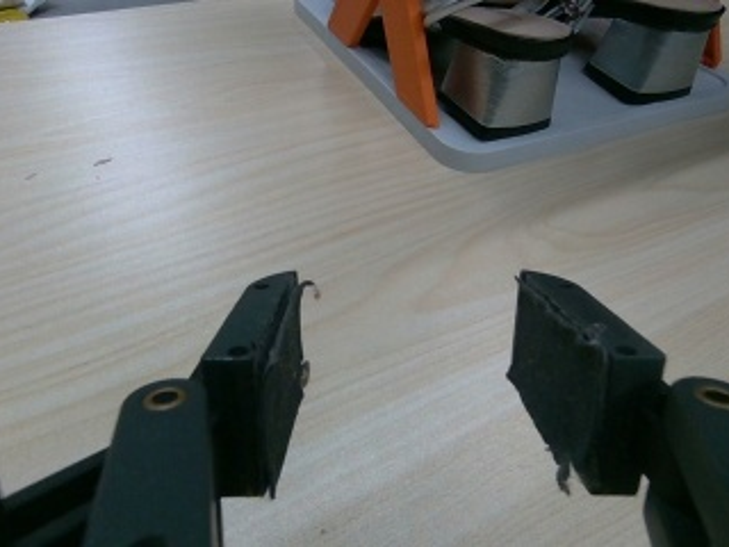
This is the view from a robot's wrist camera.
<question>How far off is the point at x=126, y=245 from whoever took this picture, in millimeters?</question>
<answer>215</answer>
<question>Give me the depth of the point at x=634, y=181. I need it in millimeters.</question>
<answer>269</answer>
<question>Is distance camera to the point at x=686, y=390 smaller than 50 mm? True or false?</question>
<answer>false</answer>
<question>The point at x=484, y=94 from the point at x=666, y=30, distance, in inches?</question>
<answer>4.7</answer>
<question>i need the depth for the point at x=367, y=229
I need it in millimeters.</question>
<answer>230</answer>
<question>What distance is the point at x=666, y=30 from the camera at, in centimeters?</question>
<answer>27.7</answer>
